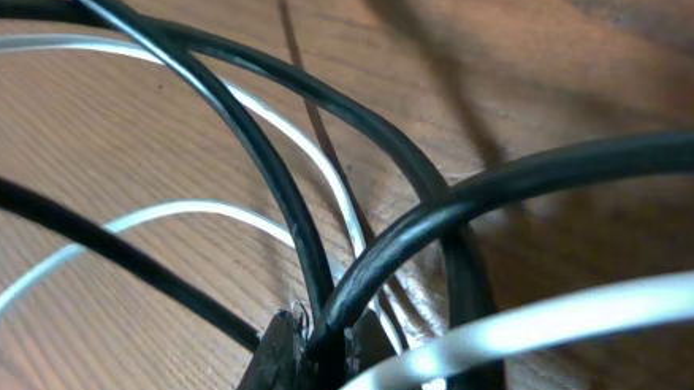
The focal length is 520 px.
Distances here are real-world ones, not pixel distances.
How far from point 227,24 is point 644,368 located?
137 mm

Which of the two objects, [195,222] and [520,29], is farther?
[195,222]

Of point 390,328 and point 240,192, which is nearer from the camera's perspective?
point 390,328

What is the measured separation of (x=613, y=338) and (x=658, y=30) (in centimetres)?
5.8

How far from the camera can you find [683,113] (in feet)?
0.312

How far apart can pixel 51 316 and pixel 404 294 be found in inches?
6.41

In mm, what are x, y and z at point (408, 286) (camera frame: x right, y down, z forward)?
(14, 21, 123)

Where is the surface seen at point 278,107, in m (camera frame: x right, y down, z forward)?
(-0.020, -0.025, 0.145)

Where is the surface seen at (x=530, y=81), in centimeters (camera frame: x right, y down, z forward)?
(3.8, -2.4, 10.9)

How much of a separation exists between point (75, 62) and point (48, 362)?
12.5 centimetres

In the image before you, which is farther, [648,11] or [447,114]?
[447,114]

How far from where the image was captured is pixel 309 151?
13.6 centimetres

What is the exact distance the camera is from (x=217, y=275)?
15.6 cm

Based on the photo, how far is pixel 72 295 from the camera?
200 millimetres

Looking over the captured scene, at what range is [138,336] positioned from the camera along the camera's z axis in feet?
0.578

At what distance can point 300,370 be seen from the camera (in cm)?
7.3

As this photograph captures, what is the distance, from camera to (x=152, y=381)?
172 millimetres

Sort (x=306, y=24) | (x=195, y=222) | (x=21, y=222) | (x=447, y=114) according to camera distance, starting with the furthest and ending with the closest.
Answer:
(x=21, y=222)
(x=195, y=222)
(x=306, y=24)
(x=447, y=114)

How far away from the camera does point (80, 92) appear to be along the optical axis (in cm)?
20.0

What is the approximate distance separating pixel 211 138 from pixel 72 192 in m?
0.082

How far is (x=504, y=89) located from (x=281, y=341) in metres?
0.071

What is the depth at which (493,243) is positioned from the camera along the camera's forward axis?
4.42 inches

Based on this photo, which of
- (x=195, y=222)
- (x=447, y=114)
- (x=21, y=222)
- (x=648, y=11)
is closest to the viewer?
(x=648, y=11)
